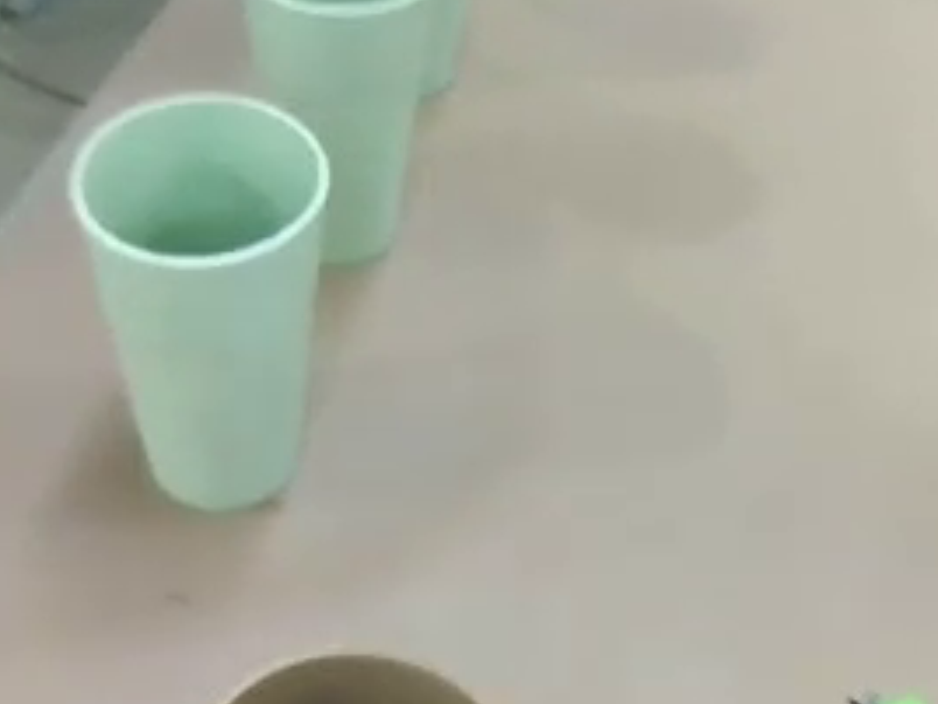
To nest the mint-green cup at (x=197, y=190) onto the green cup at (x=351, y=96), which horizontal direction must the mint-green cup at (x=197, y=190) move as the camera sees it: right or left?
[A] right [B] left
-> [A] right
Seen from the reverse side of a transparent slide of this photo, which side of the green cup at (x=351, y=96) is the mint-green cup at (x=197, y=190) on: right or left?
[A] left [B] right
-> [B] right
